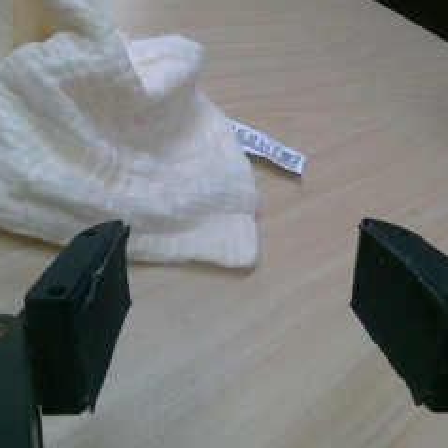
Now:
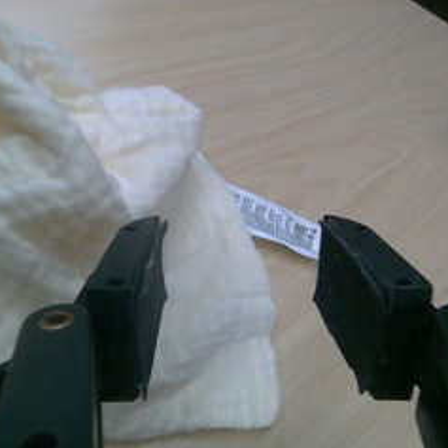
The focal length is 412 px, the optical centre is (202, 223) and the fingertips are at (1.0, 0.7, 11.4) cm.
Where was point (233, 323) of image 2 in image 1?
[222, 194]
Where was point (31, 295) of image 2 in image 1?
[70, 140]
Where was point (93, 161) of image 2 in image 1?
[119, 44]
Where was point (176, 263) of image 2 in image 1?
[180, 160]
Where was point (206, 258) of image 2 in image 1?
[205, 159]
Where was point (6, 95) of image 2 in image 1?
out of view
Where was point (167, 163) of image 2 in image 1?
[174, 70]
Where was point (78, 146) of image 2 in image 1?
[110, 33]
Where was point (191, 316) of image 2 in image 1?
[189, 183]
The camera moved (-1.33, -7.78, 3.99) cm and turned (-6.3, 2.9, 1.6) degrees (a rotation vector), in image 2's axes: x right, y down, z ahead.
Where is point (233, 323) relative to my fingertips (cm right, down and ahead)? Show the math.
Same point in image 1: (222, 194)
Lens distortion: small
With the camera's turn undone = (222, 194) rotated by (6.3, -2.9, -1.6) degrees = (200, 148)
Disparity in y = 148 - 323 = -175 px
Pixels from centre = 148 - 223 = -75 px
Depth = (focal length × move down - pixels from centre × move ahead) / disparity = (412 × (-7.78) - (-75) × 3.99) / (-175) = (-3205.36 - (-299.25)) / (-175) = -2906.11 / (-175) = 16.6 cm
Right of the camera = (x - centre x) × depth / focal length = (233 - 202) × 16.6 / 412 = 1.2 cm
Down from the camera = (y - centre y) × depth / focal length = (323 - 223) × 16.6 / 412 = 4.0 cm
Offset = (right, down, depth) - fingertips = (1.2, 4.0, 16.6) - (1.0, 0.7, 11.4) = (0.2, 3.3, 5.2) cm
Between the fingers? no
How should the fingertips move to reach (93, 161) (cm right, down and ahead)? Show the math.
Same point in image 1: (119, 44)
Lens distortion: small
With the camera's turn undone = (119, 44) rotated by (6.3, -2.9, -1.6) degrees = (86, -13)
Disparity in y = -13 - 161 = -174 px
Pixels from centre = -13 - 223 = -236 px
Depth = (focal length × move down - pixels from centre × move ahead) / disparity = (412 × (-7.78) - (-236) × 3.99) / (-174) = (-3205.36 - (-941.64)) / (-174) = -2263.72 / (-174) = 13.0 cm
Right of the camera = (x - centre x) × depth / focal length = (93 - 202) × 13.0 / 412 = -3.4 cm
Down from the camera = (y - centre y) × depth / focal length = (161 - 223) × 13.0 / 412 = -2.0 cm
Offset = (right, down, depth) - fingertips = (-3.4, -2.0, 13.0) - (1.0, 0.7, 11.4) = (-4.4, -2.7, 1.6) cm
Between the fingers? no
